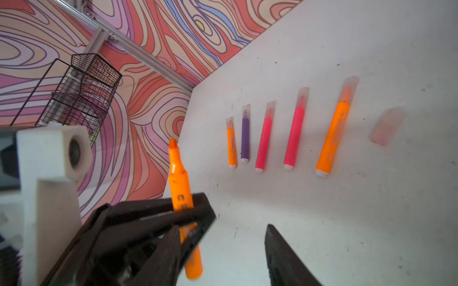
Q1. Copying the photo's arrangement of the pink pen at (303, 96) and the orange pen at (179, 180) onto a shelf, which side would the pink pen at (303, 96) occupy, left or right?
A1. Right.

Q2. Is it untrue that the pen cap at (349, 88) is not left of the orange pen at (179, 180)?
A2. No.

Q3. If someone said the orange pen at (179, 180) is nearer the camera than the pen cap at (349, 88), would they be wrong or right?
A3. Right.

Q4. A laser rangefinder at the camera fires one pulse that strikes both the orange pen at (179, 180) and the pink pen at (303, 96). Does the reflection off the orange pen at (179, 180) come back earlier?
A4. Yes.

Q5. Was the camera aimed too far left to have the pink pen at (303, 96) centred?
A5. Yes.

